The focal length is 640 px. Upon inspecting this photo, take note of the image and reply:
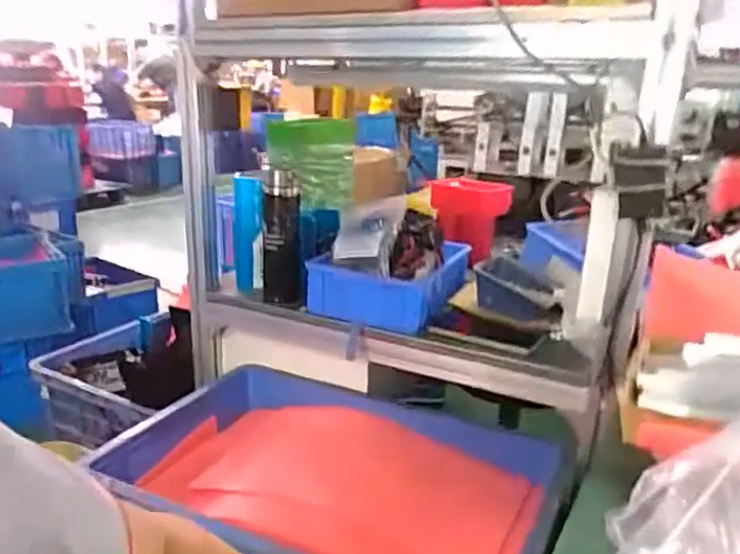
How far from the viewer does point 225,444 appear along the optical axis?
3.452 feet

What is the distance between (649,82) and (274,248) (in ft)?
2.049

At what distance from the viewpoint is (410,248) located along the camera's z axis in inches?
42.35

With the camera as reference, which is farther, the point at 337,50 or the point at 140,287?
the point at 140,287

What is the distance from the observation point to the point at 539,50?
82.9cm

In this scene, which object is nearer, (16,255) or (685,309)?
(685,309)

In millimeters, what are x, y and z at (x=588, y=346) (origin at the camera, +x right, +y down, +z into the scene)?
(303, 98, 907)

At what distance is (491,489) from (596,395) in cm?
20.9

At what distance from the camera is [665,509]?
1.299 feet

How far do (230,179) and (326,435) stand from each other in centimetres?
48.9

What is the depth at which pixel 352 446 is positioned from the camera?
104.6 cm

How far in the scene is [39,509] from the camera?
0.811 feet

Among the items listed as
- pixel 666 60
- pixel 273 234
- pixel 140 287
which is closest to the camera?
pixel 666 60

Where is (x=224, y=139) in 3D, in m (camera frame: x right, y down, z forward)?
(-0.261, -0.245, 1.160)

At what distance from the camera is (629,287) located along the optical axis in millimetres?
836

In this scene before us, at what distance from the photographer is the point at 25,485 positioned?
0.813 ft

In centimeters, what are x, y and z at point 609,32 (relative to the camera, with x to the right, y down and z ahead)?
(27.4, -27.9, 77.5)

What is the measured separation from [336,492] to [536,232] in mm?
559

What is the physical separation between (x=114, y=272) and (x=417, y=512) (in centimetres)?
223.7

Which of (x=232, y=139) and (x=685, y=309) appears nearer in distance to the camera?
(x=685, y=309)

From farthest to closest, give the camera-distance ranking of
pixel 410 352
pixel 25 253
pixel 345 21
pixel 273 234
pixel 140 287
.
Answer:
pixel 140 287 → pixel 25 253 → pixel 273 234 → pixel 410 352 → pixel 345 21

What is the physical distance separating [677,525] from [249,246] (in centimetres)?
93.0

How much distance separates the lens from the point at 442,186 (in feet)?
4.414
